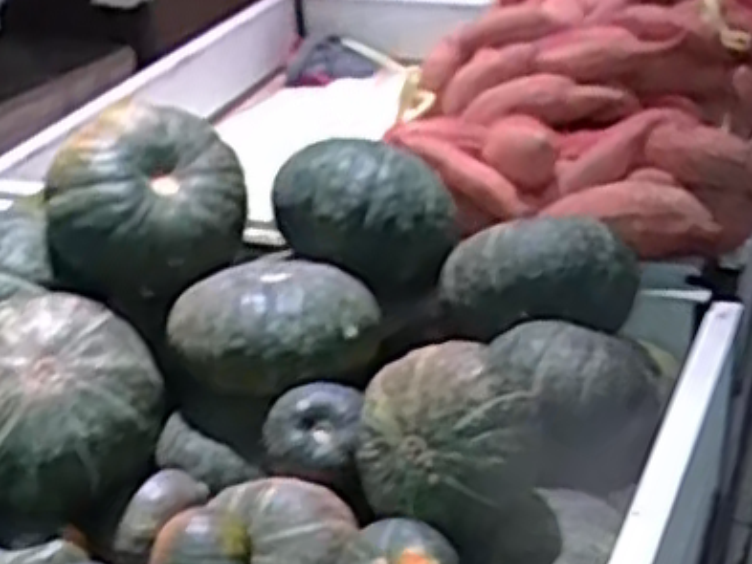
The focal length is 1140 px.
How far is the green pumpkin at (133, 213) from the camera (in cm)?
105.0
